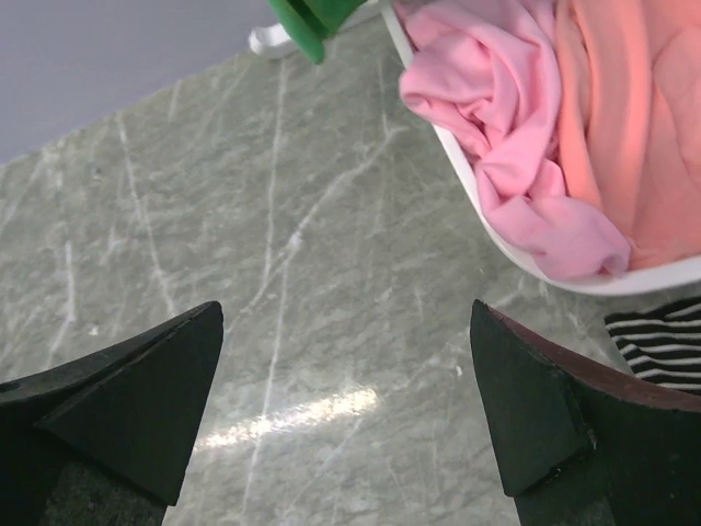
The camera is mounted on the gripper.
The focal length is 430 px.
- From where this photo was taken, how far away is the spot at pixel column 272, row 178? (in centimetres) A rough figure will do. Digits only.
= 44
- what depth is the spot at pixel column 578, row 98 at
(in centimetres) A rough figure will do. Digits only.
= 27
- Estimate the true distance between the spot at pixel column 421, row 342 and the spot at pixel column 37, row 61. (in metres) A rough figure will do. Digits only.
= 0.52
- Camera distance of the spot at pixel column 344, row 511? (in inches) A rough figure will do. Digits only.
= 12
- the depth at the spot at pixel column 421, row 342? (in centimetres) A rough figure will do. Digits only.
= 34
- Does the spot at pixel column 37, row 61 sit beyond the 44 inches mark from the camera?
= no
